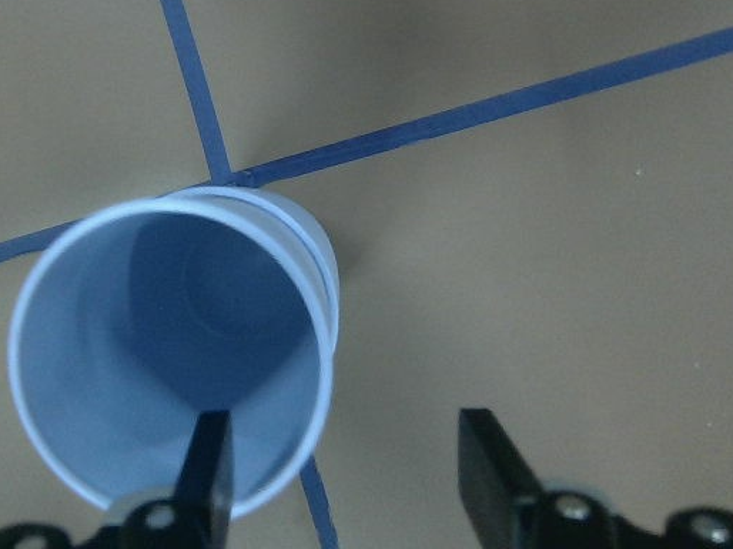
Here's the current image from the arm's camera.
Measured sideways from the fingers, the position of the cup is 6.4 cm to the left.
The approach depth from the fingertips to the cup is about 13.8 cm.
